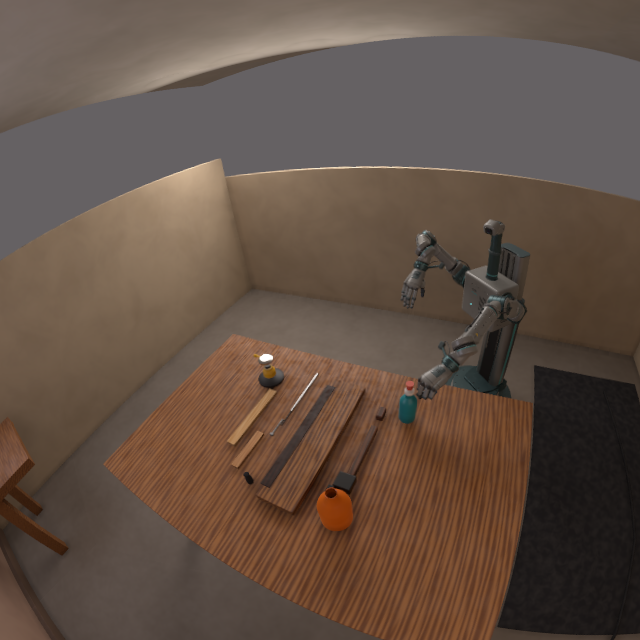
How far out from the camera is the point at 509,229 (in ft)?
6.817

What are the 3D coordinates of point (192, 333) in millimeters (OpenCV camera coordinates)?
(-1225, 130, 3027)

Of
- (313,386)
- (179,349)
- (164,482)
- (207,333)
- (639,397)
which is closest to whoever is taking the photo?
(164,482)

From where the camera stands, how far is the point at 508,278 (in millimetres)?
1536

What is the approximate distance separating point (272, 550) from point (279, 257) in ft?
9.275

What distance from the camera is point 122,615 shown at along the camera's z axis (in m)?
1.020

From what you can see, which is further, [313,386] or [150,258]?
[150,258]

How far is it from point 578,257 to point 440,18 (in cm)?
184.9

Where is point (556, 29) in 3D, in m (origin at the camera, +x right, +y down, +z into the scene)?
(1.253, -1.540, 0.939)

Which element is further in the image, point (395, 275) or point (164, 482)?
point (395, 275)

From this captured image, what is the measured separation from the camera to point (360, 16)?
1176mm

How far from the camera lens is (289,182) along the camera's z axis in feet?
8.939

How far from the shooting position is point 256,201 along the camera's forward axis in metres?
3.002

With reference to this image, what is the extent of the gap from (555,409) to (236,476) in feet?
6.661

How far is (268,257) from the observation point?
3.341m

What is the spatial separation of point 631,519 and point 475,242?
2187 mm

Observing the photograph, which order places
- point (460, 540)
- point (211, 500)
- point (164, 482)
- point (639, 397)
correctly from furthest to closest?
point (639, 397) → point (164, 482) → point (211, 500) → point (460, 540)

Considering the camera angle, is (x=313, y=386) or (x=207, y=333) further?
(x=207, y=333)

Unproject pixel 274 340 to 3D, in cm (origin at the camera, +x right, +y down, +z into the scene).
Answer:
(-39.7, 17.9, 286.9)

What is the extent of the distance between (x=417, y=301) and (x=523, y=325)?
3.151 feet

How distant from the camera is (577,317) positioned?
211.9 cm

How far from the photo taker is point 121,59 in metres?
1.059

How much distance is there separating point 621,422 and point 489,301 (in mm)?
1643
